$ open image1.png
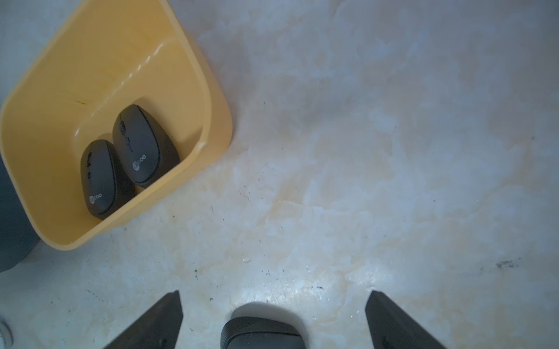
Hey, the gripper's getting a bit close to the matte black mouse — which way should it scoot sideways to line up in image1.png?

left

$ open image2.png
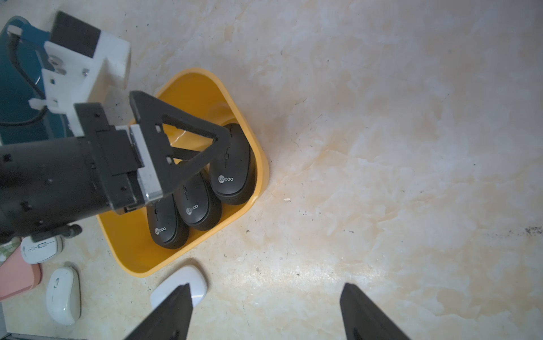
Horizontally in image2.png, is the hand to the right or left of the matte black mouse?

right

